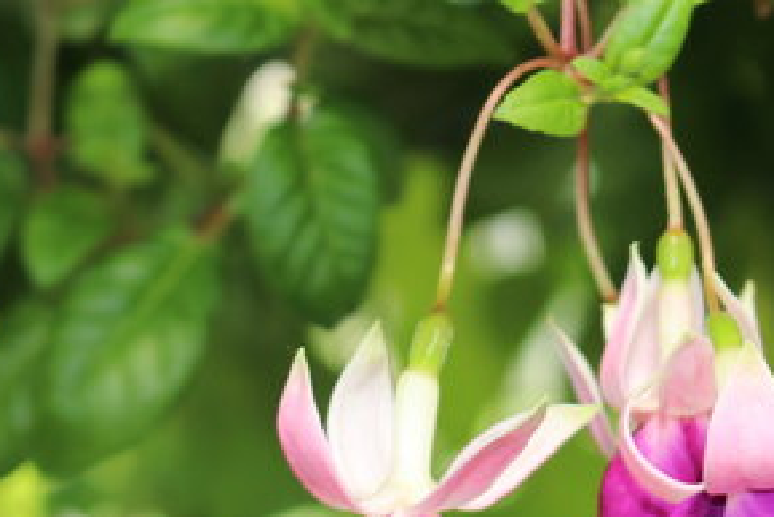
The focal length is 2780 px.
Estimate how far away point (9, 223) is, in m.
0.464
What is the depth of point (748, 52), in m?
0.560
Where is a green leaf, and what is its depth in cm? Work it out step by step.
Position in the image: (124, 346)
Edge pixels: (54, 467), (191, 237)
Apparent size = √((191 − 54)² + (467 − 237)²) = 268 px
True size ≈ 4.2 cm
Distance from the camera = focal length × true size / apparent size = 2780 × 4.2 / 268 = 43.6 cm
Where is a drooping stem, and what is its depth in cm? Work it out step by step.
Position in the image: (467, 175)
Edge pixels: (432, 309), (534, 57)
Apparent size = √((534 − 432)² + (309 − 57)²) = 272 px
True size ≈ 3.7 cm
Distance from the camera = focal length × true size / apparent size = 2780 × 3.7 / 272 = 37.8 cm
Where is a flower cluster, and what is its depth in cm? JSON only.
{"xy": [711, 480], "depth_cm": 36.5}
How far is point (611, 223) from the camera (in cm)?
54.7
